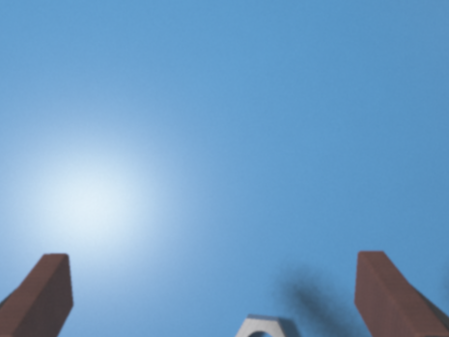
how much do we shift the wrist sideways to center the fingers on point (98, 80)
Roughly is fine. 0.08 m to the left
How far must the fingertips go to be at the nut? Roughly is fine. 0.10 m
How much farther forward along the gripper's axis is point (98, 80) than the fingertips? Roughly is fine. 0.16 m
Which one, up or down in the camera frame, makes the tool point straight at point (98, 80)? up
